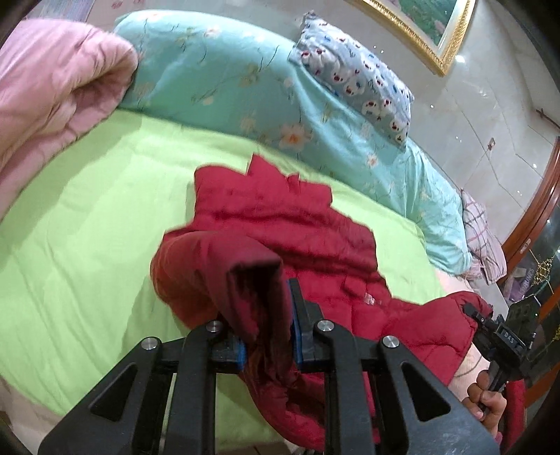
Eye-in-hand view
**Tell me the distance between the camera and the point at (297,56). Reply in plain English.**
Seen from the camera, the point at (297,56) lies at a depth of 0.476 m.

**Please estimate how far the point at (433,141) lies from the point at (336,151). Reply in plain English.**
In the real scene, the point at (433,141) and the point at (336,151) are separated by 0.773 m, point to point.

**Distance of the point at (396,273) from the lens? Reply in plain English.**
The range from the camera to the point at (396,273) is 0.562 m.

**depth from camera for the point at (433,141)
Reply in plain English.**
The distance between the lens and the point at (433,141) is 0.880 m.

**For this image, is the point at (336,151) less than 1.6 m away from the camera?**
yes

